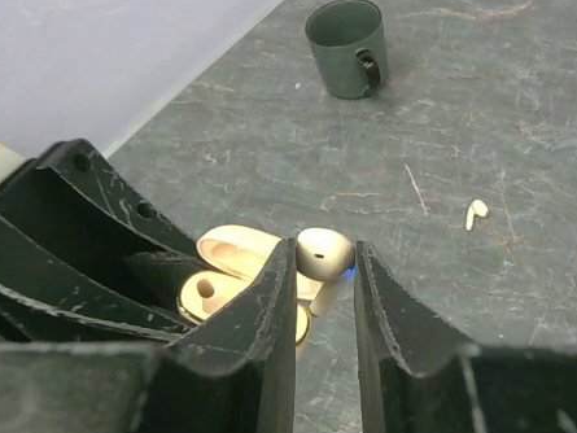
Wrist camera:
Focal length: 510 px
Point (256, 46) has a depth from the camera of 73.0 centimetres.
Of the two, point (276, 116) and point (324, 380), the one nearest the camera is point (324, 380).
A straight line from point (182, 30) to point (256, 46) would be 11.9 centimetres long.
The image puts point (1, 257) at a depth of 18.6 centimetres.
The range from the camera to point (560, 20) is 59.3 centimetres.
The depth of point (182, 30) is 75.8 centimetres.
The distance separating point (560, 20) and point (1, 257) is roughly 65.5 centimetres.
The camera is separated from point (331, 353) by 45.3 centimetres.
